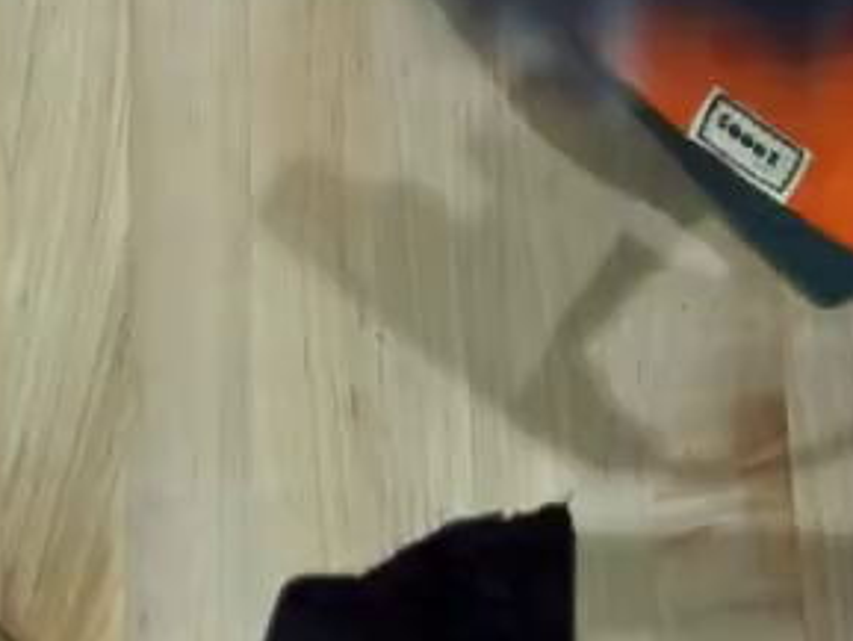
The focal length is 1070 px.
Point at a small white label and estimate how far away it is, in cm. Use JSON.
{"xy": [736, 134], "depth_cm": 32.1}
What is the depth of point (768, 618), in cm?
34.6
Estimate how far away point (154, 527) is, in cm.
37.1
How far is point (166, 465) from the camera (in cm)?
37.4
